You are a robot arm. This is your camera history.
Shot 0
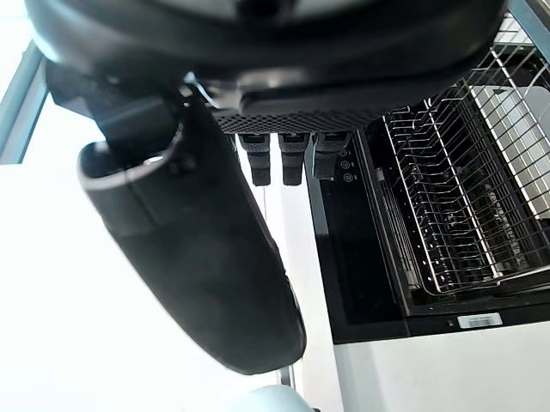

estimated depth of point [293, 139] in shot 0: 14 cm
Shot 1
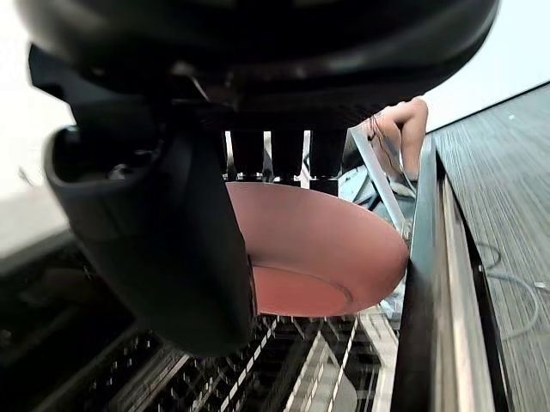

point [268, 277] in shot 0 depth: 7 cm
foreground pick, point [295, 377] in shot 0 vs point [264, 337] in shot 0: point [264, 337] in shot 0
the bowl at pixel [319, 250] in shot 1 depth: 11 cm
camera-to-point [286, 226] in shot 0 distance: 34 cm
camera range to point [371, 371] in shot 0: 30 cm
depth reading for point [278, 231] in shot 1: 11 cm
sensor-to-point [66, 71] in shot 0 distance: 5 cm
